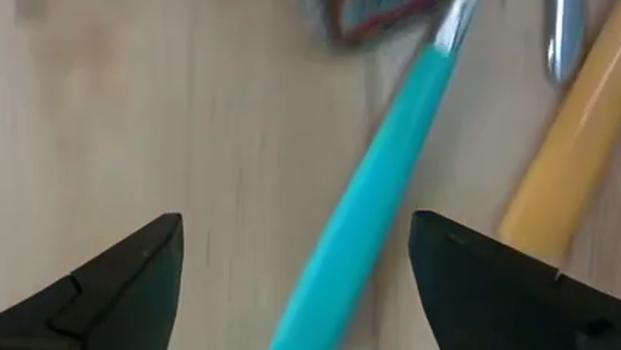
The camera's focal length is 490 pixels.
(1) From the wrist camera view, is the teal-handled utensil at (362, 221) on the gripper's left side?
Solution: no
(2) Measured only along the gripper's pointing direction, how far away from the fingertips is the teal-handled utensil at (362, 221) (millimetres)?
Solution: 35 millimetres
